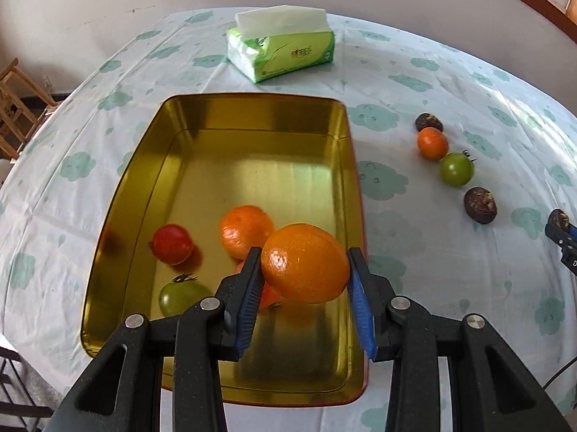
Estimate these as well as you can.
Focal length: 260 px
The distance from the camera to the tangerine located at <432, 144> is 245 mm.
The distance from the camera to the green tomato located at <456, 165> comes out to 225 mm.
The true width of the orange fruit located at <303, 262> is 36 mm.
